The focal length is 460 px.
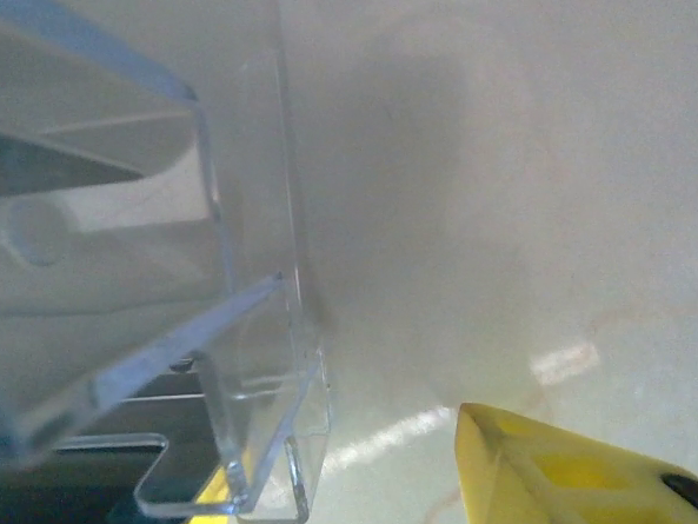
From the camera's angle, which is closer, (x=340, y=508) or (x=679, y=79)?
(x=679, y=79)

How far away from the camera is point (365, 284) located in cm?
9.4

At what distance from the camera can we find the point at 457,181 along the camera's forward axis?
87 mm

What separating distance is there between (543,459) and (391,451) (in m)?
0.042

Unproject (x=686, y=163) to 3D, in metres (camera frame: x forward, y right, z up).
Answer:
(0.083, 0.061, 0.018)

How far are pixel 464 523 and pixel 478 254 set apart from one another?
0.069 m

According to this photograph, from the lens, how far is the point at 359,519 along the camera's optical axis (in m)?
0.112

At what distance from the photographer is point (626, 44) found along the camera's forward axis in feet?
0.257

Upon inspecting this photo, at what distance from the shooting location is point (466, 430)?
8.7 cm

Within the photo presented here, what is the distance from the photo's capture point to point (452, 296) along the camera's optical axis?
9.3cm

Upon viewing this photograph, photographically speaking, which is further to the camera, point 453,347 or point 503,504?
point 453,347

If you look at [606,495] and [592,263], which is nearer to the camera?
[606,495]

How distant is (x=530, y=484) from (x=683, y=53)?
74 mm

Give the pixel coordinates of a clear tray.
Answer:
(251,330)

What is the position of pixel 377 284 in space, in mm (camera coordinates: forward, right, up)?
(94, 6, -5)

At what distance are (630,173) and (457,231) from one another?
0.107 ft

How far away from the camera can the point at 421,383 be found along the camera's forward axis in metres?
0.100

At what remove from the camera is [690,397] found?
9.7 cm
